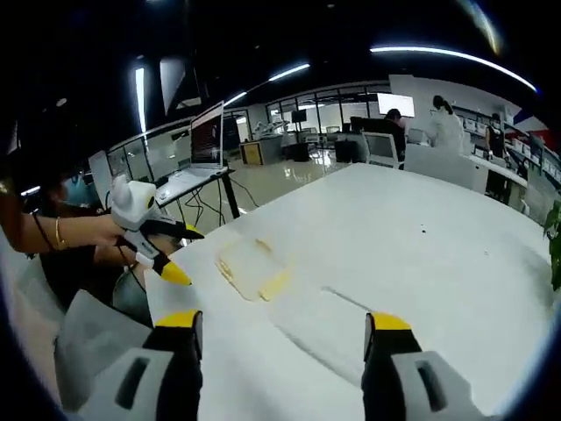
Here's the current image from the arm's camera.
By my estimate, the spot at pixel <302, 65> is 3.00 m from the camera.
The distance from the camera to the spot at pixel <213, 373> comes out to 0.18 m.
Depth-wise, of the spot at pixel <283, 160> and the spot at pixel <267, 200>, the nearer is the spot at pixel <267, 200>.
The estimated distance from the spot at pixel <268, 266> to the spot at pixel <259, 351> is 0.18 m.
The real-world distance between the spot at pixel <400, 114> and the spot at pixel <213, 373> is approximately 2.74 m.
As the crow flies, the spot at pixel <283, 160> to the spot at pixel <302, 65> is 2.52 m.
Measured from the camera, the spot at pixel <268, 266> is 0.37 m away.
